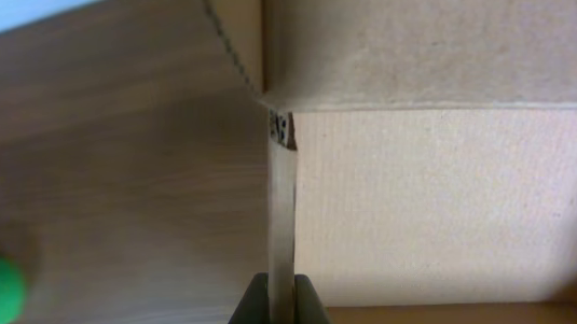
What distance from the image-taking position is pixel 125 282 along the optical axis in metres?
0.395

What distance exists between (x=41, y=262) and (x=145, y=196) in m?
0.168

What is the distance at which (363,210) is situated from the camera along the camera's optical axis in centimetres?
18.0

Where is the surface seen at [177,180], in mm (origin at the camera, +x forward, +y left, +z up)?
(389, 124, -20)

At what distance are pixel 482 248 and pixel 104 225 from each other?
1.282ft

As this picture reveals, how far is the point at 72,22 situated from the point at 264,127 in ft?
0.972

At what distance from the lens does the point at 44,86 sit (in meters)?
0.442

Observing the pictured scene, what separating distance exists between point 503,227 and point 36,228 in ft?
1.632

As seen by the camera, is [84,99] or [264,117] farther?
[84,99]

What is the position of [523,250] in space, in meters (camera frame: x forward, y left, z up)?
(0.186, -0.125, -0.047)

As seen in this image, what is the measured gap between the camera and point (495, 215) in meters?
0.181

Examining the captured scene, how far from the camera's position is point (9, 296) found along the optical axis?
0.408m

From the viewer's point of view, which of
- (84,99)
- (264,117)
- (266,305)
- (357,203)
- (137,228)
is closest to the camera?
(266,305)

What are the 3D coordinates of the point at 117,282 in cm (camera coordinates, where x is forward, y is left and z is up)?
(39.8, 19.8, -13.9)

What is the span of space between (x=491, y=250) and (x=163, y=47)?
0.380 metres

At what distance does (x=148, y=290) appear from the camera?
0.387m

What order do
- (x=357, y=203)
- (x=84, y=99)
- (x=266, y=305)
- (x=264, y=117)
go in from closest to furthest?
1. (x=266, y=305)
2. (x=357, y=203)
3. (x=264, y=117)
4. (x=84, y=99)

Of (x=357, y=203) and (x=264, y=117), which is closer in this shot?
(x=357, y=203)

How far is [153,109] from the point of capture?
1.319 ft

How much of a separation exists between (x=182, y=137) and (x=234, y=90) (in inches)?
3.09

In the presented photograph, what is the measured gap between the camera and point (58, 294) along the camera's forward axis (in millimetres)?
415

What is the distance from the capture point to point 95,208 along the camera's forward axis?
0.412 meters
